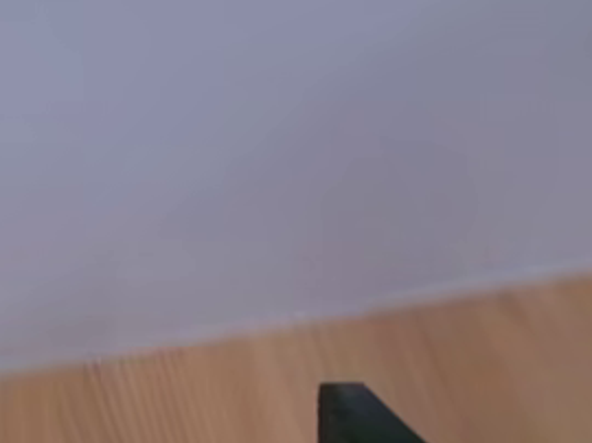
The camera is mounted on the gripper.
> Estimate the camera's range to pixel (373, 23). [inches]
10.9 in from the camera.
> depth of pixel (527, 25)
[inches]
The camera is 11.7 in from pixel (527, 25).
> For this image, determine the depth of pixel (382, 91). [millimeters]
304 mm, roughly.
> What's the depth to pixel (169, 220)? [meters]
I'd estimate 0.333 m.
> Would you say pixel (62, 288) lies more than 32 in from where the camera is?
no
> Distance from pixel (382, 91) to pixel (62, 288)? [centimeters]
Just about 15.4 cm.
